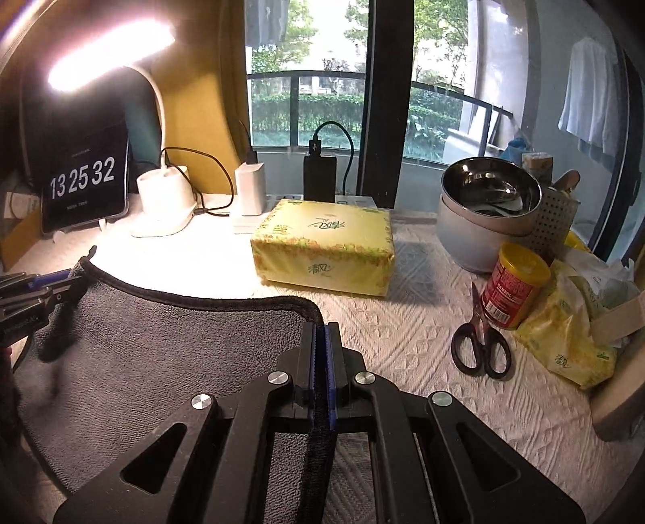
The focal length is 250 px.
estimated width of the yellow tissue pack at (317, 244): 4.7 inches
